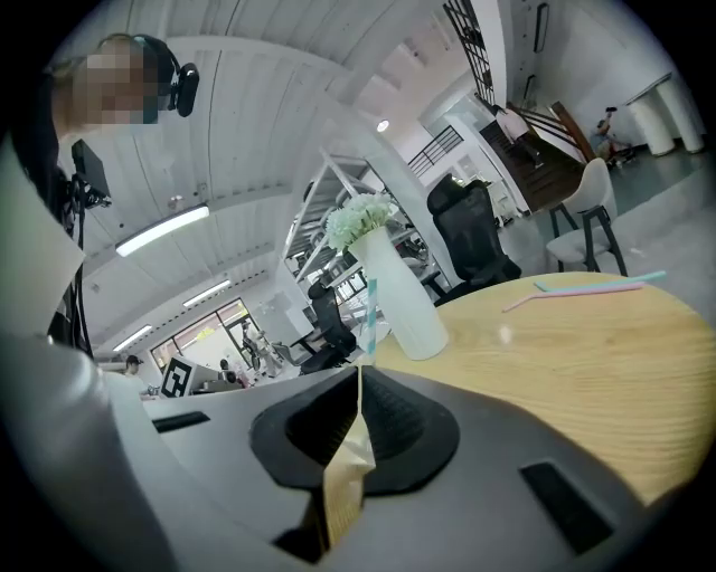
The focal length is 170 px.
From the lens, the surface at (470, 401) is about 0.2ft away.
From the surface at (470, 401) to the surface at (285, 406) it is 0.3ft.
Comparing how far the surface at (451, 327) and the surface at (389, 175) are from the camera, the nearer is the surface at (451, 327).
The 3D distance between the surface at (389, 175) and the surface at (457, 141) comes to 19.5ft.
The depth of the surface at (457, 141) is 14.6ft.
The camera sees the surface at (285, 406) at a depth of 0.2ft.
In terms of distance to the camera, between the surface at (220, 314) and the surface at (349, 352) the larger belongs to the surface at (220, 314).
